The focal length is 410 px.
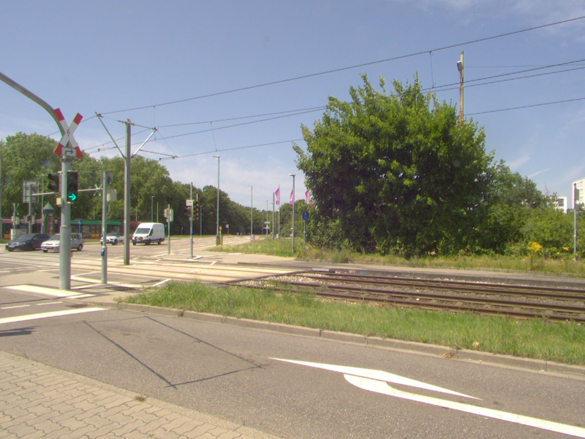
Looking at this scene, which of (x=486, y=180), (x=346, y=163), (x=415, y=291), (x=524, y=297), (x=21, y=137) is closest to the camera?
(x=524, y=297)

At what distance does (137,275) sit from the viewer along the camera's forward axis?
52.7 feet

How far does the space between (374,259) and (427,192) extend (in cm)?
466

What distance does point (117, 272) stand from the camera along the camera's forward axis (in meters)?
17.2

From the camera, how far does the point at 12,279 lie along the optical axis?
44.7 feet

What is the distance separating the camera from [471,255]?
2150cm

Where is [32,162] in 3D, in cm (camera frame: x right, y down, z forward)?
(-4543, -964, 7323)

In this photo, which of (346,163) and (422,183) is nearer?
(422,183)

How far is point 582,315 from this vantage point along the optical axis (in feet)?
29.7

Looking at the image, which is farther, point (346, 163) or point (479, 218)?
point (346, 163)

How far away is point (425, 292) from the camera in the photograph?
40.3ft

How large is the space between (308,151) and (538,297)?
703 inches

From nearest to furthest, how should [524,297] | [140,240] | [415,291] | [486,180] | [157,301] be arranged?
[157,301] < [524,297] < [415,291] < [486,180] < [140,240]

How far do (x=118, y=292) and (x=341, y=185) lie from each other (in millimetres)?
16750

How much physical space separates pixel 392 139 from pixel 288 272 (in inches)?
412

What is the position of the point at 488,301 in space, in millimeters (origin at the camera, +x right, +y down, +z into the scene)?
(4989, 1998, 10292)

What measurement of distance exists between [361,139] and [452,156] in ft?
17.1

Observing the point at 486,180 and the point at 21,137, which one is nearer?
the point at 486,180

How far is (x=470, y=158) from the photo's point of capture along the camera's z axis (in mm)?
21057

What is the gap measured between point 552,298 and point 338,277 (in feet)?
25.3

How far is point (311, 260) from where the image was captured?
25.3 meters

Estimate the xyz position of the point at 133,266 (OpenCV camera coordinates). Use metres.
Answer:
(-7.62, 2.19, 19.90)

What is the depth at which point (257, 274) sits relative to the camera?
16534 millimetres
